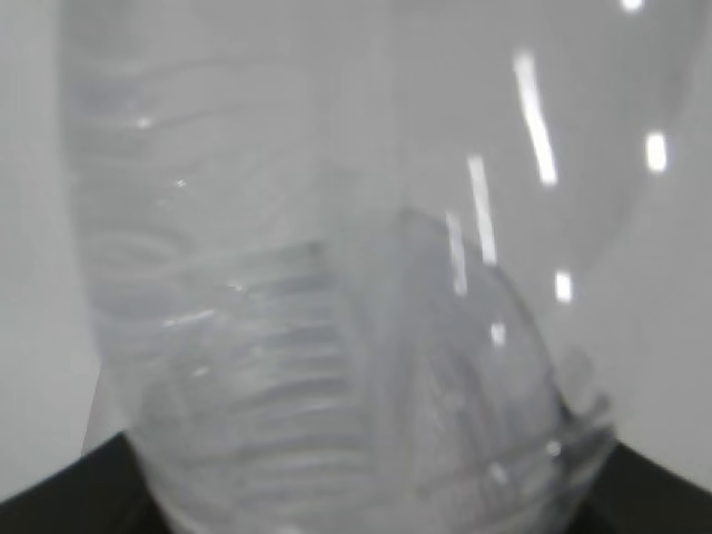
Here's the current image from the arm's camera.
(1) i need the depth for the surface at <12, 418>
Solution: I'd say 37.2cm.
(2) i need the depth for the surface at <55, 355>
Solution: I'd say 41.9cm.
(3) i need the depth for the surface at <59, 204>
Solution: I'd say 43.8cm.
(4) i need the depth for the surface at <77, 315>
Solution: I'd say 44.9cm.
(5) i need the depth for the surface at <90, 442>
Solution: I'd say 43.5cm.
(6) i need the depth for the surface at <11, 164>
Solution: I'd say 38.8cm.
